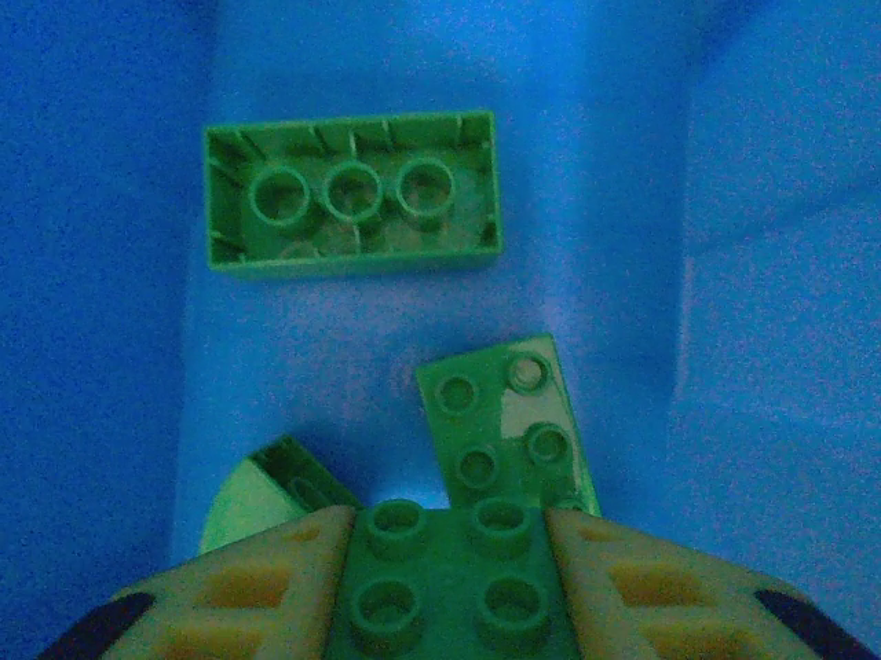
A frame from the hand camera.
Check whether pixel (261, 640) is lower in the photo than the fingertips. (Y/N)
Y

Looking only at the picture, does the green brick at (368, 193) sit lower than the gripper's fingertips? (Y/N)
N

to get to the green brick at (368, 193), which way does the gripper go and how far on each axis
2.0 cm to the left, 4.6 cm up and 6.3 cm forward

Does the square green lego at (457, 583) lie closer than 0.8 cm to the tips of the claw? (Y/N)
N

